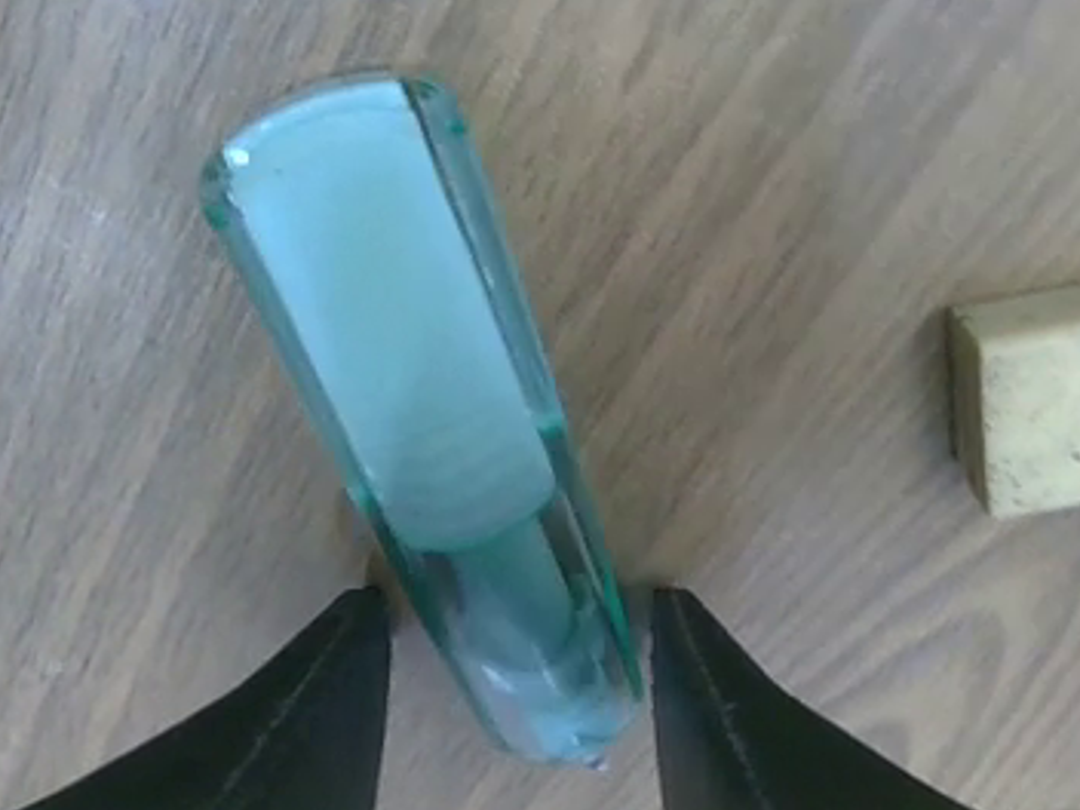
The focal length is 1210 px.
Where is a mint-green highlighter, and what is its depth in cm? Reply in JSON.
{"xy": [348, 204], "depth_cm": 11.5}
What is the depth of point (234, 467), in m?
0.144
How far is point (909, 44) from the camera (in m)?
0.122
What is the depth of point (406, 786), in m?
0.167
